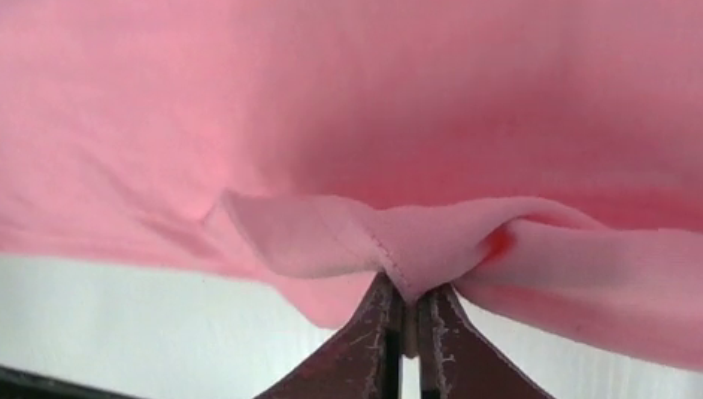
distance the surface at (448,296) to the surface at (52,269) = 24.8 cm
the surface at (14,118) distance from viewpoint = 27.9 cm
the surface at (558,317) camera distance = 20.4 cm
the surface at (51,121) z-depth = 27.1 cm
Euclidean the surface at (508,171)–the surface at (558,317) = 5.1 cm
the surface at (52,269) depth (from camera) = 31.4 cm
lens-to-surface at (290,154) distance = 23.1 cm
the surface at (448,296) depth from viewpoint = 12.1 cm
